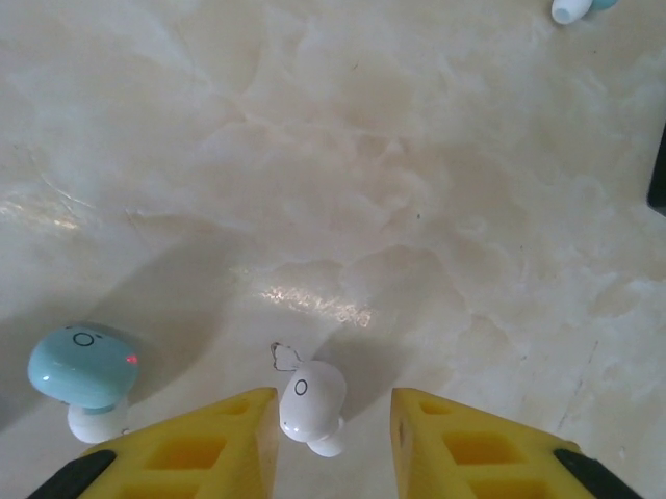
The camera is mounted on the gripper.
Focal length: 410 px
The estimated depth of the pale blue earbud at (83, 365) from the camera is 86 mm.
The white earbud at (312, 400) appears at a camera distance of 105 mm.
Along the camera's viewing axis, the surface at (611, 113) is 160 mm out.
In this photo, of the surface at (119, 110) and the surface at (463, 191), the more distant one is the surface at (463, 191).
